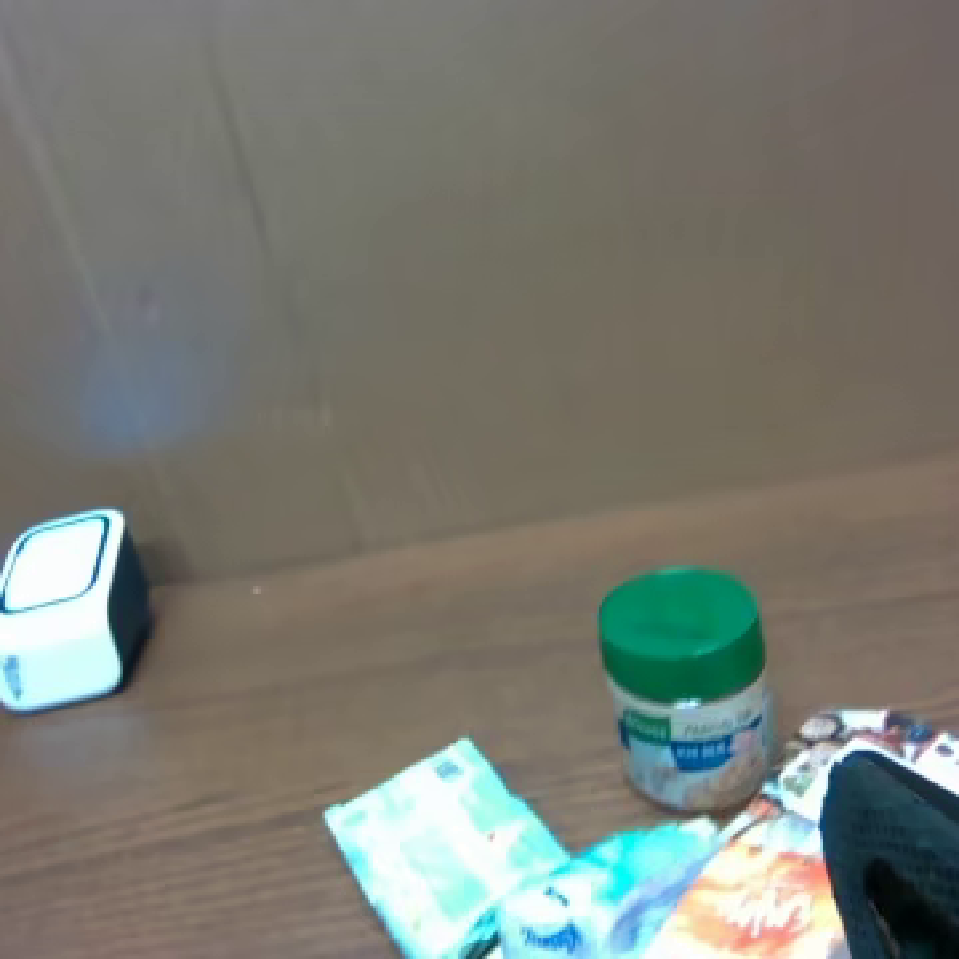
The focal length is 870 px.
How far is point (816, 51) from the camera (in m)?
0.507
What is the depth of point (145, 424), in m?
0.661
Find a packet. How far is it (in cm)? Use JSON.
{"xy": [440, 837], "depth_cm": 35.9}
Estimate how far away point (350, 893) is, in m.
0.373
